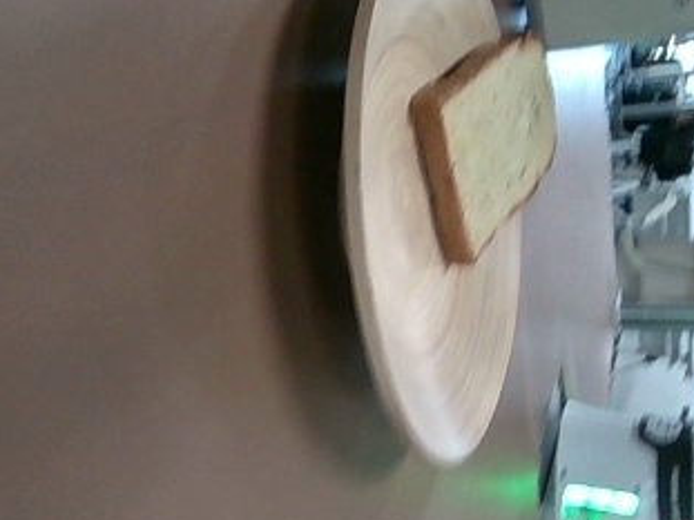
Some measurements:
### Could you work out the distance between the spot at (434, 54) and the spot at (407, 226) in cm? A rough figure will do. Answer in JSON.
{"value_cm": 11}

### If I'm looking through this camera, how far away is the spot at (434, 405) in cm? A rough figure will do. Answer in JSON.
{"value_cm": 49}

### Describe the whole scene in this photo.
The view is turned on its side and shows a slice of bread on a round, light wooden plate on a brownish tabletop. A white object with a glowing green light stands near one corner. The background is a blurry, cluttered indoor room.

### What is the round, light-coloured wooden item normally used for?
It is normally used for holding or serving food.

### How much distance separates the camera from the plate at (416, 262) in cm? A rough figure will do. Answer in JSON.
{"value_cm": 50}

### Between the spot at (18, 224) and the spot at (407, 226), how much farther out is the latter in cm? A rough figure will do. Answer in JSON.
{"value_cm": 25}

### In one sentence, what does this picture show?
It shows a sideways view of a slice of bread resting on a wooden plate on a table, with a blurry room behind.

